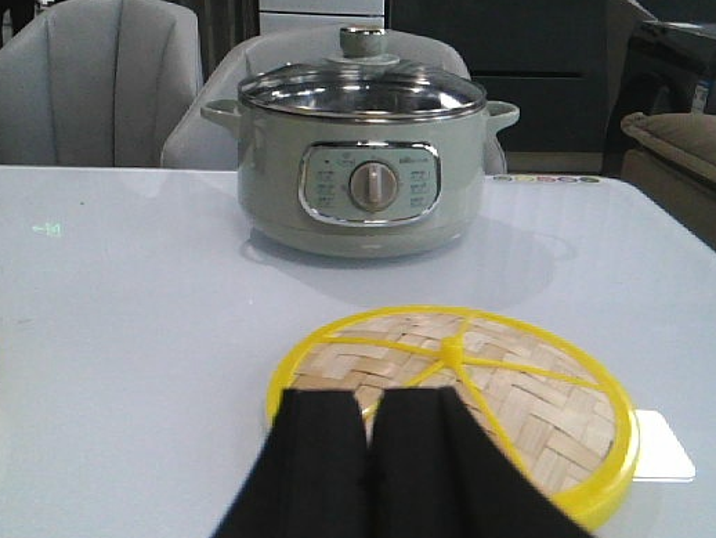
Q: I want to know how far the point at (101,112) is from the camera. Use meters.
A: Approx. 1.494 meters.
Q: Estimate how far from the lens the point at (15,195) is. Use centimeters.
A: Approx. 76.9 centimeters.
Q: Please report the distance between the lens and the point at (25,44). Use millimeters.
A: Approx. 1415 millimeters.
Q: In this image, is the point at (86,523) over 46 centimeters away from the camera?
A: No.
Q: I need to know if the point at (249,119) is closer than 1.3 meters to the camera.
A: Yes.
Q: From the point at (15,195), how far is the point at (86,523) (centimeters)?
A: Approx. 53.6 centimeters.
